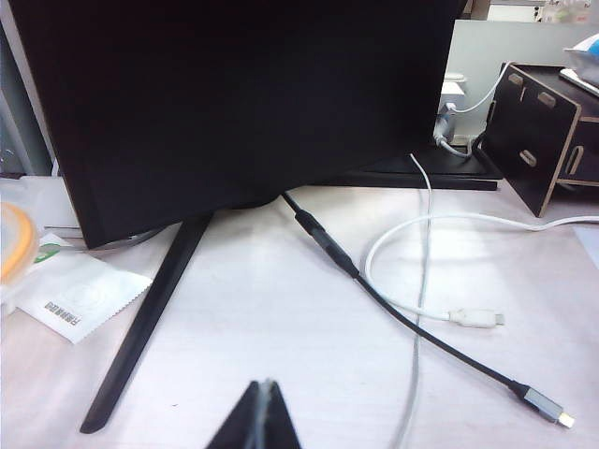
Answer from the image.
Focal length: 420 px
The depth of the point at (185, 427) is 9.5 inches.
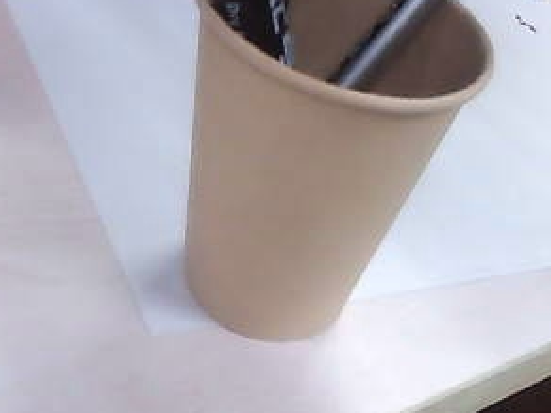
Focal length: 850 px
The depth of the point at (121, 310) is 9.7 inches.
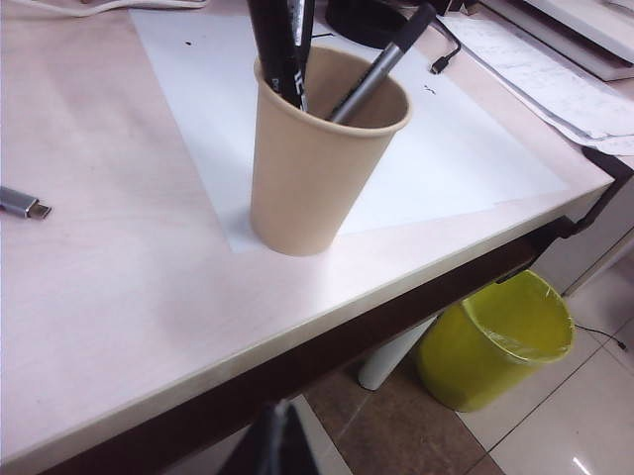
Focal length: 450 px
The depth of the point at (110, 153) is 10.5 inches.
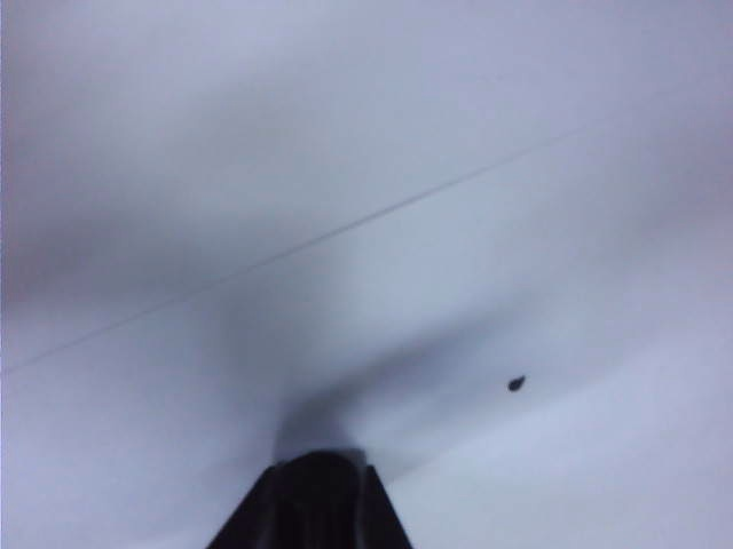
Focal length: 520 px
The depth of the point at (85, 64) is 3.0 inches.
